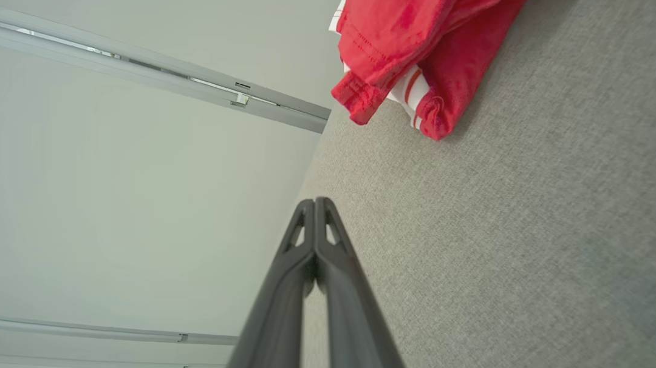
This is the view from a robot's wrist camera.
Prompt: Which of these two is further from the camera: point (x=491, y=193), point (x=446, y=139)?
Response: Point (x=446, y=139).

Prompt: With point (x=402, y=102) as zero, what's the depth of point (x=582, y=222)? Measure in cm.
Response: -6.3cm.

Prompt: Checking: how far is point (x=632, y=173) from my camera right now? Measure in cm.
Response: 10.1cm.

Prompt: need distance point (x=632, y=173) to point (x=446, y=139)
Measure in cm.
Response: 7.8cm.

